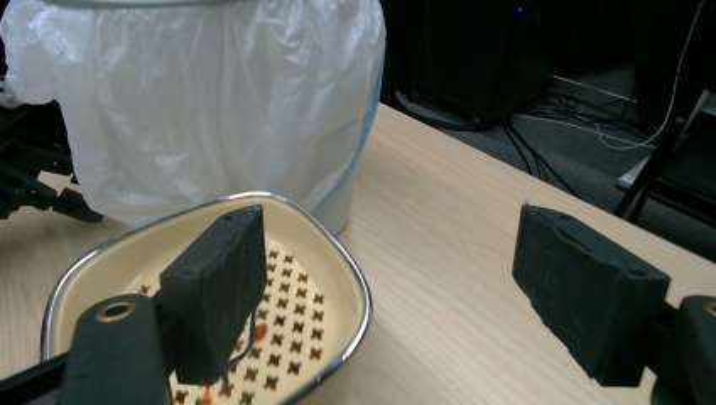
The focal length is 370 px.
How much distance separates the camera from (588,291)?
0.235ft

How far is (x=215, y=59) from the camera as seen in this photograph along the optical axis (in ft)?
0.665

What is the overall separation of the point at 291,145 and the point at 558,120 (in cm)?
207.6

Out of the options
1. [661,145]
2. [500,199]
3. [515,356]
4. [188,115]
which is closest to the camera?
[188,115]

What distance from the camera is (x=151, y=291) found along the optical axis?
215 mm

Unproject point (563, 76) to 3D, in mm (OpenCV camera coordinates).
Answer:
(1190, -726, 2110)

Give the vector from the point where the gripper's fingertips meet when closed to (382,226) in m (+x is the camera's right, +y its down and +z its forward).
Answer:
(0.019, 0.021, 0.295)

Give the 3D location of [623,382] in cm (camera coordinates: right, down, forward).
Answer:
(5.0, 3.4, 6.8)

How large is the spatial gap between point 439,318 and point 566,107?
2151 mm

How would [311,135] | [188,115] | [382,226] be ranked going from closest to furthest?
1. [188,115]
2. [311,135]
3. [382,226]

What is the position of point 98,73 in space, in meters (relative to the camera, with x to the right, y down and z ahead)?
(-0.136, -0.068, 0.192)

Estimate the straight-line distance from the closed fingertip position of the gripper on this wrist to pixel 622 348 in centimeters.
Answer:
6.4

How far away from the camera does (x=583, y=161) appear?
1658mm

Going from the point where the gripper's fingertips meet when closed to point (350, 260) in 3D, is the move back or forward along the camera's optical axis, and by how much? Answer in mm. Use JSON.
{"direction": "forward", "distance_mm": 89}

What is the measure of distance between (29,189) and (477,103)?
1.814 metres

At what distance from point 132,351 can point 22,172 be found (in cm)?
34.7

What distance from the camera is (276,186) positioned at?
0.249 meters

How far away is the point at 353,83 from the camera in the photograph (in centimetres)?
24.4

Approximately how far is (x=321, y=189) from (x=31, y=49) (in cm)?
18.4

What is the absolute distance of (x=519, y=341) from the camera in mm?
305

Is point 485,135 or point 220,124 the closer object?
point 220,124

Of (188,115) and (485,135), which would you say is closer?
(188,115)

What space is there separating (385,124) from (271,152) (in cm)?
37.7

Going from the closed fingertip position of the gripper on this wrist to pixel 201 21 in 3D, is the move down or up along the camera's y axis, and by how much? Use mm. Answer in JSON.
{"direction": "up", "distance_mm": 101}

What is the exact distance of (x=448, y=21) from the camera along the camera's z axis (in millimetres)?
1697

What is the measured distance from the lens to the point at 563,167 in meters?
1.611

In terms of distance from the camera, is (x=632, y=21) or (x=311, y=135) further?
(x=632, y=21)
